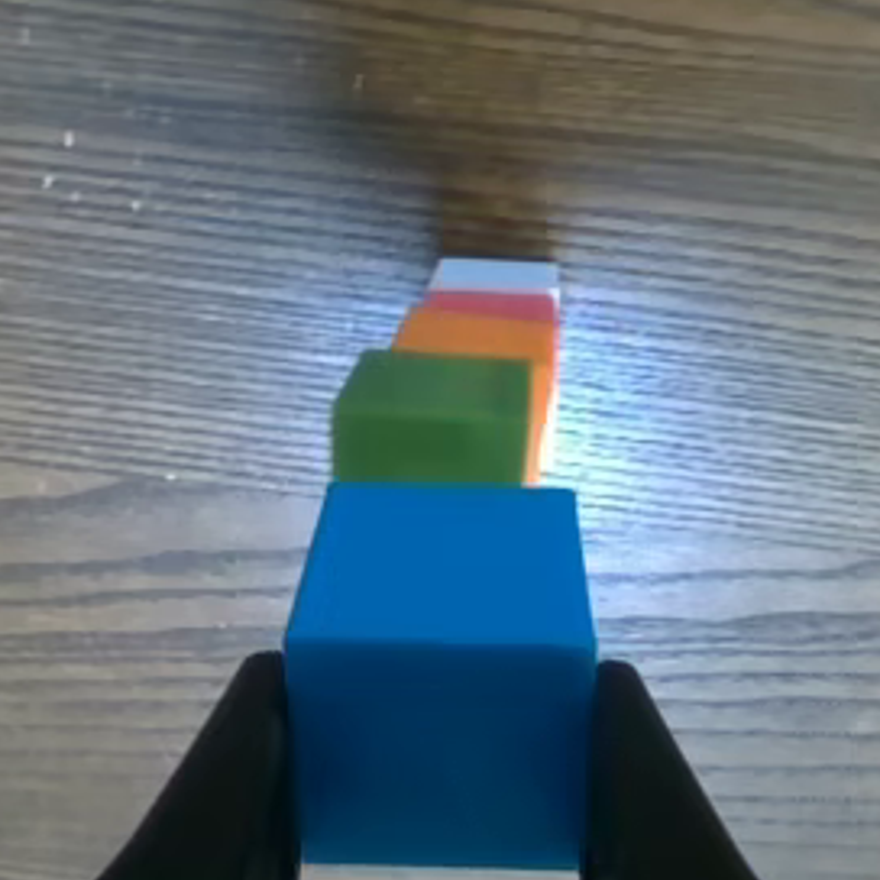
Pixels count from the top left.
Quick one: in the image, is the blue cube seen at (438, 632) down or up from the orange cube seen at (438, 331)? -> down
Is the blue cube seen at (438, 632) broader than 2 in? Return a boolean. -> false
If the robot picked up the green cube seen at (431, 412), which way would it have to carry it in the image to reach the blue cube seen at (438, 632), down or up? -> down
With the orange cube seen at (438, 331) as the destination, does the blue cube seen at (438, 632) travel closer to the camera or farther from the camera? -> farther
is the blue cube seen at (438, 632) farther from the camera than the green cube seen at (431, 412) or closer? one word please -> closer
